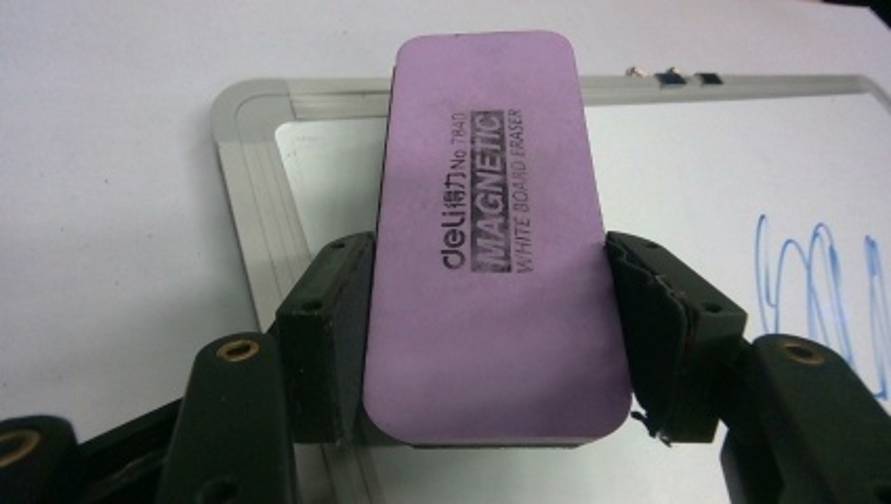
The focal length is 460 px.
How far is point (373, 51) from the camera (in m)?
0.189
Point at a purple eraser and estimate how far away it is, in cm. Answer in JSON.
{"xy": [496, 366], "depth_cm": 7.9}
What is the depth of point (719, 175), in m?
0.214
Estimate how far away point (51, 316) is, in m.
0.109
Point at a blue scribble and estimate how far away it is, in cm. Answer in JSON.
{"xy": [818, 259], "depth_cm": 21.0}
